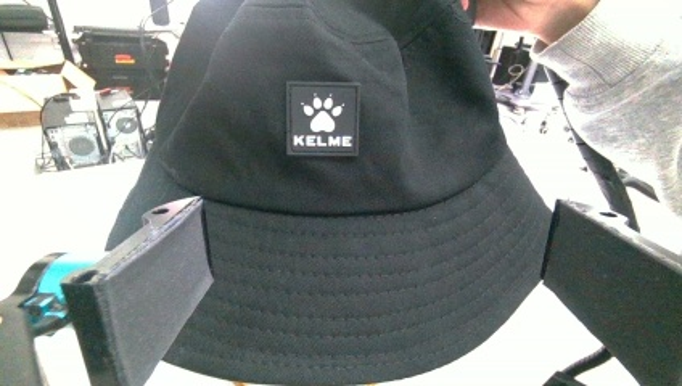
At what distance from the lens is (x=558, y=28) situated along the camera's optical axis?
0.247 metres

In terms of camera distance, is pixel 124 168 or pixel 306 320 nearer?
pixel 306 320

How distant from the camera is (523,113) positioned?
3299 mm

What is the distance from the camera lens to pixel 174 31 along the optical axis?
61.65 inches

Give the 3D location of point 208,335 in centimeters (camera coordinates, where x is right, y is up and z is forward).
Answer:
(-5.2, -5.6, 13.7)

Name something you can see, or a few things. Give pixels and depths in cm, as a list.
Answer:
- brim [346,266]: 14.9 cm

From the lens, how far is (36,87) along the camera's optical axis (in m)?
1.951

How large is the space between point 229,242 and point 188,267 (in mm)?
70

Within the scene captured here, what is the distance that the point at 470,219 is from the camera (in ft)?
0.575

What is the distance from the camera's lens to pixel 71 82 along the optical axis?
2.038m

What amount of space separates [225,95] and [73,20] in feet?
10.354

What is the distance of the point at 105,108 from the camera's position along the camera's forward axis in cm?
153.1

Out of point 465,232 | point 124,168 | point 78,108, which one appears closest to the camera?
point 465,232

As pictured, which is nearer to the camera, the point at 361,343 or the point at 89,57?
the point at 361,343

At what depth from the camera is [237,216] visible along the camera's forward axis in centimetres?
15.4

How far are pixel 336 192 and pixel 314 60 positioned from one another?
0.187 ft

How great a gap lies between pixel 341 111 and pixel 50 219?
0.464 meters

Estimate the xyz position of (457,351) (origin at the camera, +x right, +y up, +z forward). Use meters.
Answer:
(0.051, -0.070, 0.153)
